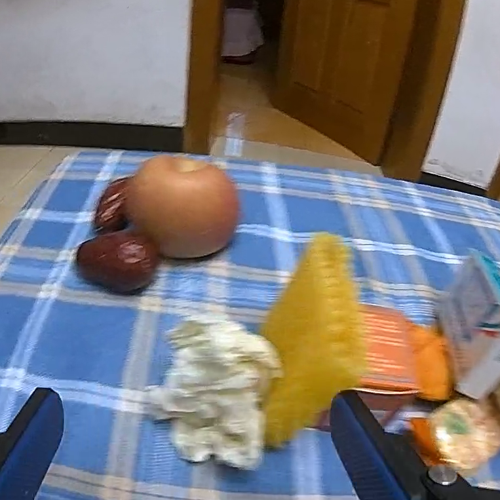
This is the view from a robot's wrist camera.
- If you cropped inward from the left edge of this photo, which would be cut off first, the snack wrapper or the crumpled white tissue?
- The crumpled white tissue.
- If a detector's box for the apple landed squarely on the snack wrapper, is the box displaced to the left or right of where it belongs?
- Right.
